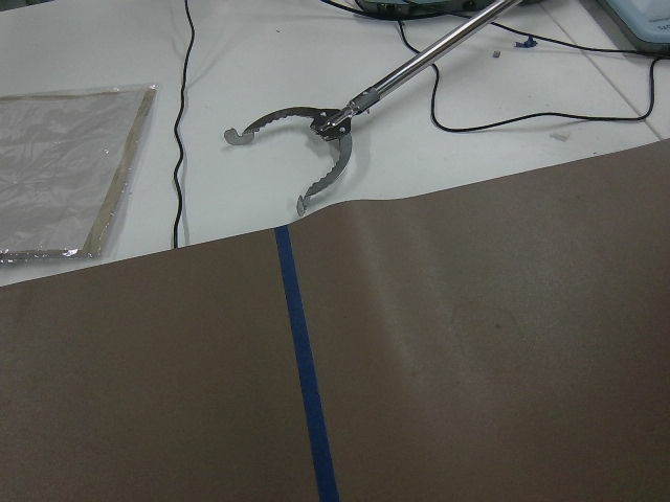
- What is the depth value of the spot at pixel (x=531, y=375)?
- 283mm
- What is the depth value of the spot at pixel (x=534, y=192)?
- 360mm
- What is the depth value of the spot at pixel (x=386, y=474)?
- 260mm
- What is the depth value of the spot at pixel (x=564, y=218)?
- 344mm
- What is the depth value of the spot at pixel (x=527, y=470)?
- 255mm
- What is the depth value of the spot at pixel (x=19, y=138)?
- 611mm
